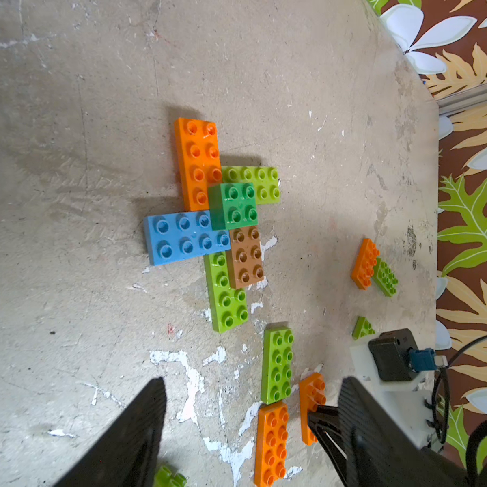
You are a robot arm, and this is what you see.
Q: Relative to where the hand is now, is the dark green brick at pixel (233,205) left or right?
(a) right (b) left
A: b
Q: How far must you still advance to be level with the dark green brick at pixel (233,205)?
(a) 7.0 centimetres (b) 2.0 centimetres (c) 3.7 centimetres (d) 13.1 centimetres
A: d
